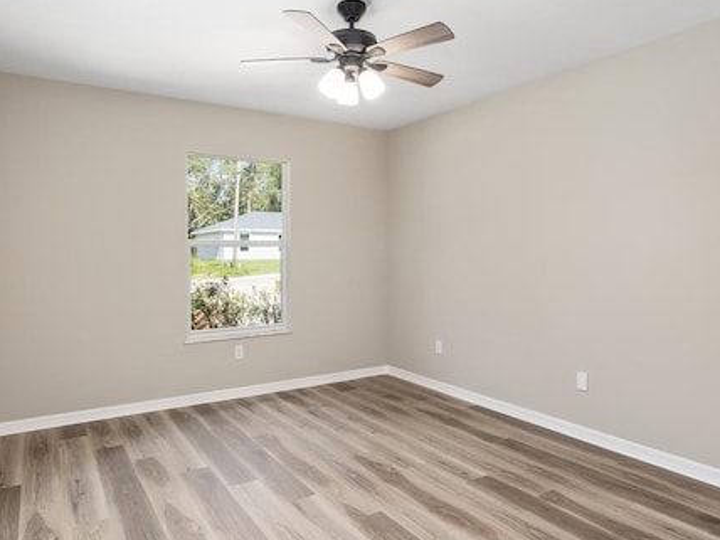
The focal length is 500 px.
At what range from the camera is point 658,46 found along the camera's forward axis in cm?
308

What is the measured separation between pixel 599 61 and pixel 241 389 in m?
3.82

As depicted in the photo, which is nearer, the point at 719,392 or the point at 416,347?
the point at 719,392

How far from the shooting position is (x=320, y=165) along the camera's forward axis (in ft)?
16.3

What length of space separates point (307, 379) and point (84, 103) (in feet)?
10.0

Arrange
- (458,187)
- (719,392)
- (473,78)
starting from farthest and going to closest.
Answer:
(458,187)
(473,78)
(719,392)

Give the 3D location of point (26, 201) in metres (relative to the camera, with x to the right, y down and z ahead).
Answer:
(-2.44, -0.51, 3.61)

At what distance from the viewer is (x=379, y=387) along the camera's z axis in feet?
16.1

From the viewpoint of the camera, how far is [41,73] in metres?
3.53

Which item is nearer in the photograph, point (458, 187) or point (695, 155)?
point (695, 155)

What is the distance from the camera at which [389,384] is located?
5.02 meters

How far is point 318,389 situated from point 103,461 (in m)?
2.07

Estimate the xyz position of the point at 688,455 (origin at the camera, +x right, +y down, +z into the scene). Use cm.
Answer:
(191, 108, 303)

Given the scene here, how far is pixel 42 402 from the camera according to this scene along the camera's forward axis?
12.1 feet

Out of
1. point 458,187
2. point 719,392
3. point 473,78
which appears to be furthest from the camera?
point 458,187

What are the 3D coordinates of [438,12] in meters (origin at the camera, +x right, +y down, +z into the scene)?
(0.42, -1.41, 2.73)

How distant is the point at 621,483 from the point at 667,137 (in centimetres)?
204

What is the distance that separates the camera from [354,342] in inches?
207

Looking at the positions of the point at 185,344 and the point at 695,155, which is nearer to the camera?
the point at 695,155

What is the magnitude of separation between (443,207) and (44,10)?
334 cm

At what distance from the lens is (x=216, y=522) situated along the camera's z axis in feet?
8.09

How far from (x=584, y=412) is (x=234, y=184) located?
133 inches

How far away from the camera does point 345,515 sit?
2535mm
